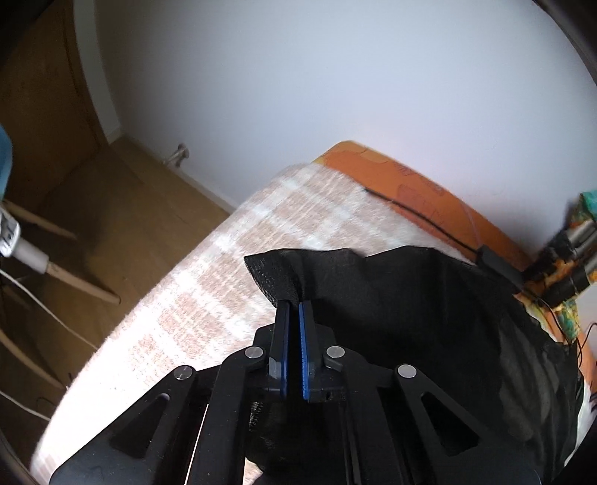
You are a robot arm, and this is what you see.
lens-to-spot at pixel (380, 183) distance (mm): 182
lens-to-garment at pixel (429, 306) distance (mm): 116
lens-to-spot at pixel (297, 153) distance (mm): 332
lens-to-spot at pixel (189, 216) distance (mm): 592
lens-to-spot at pixel (315, 376) distance (mm): 64
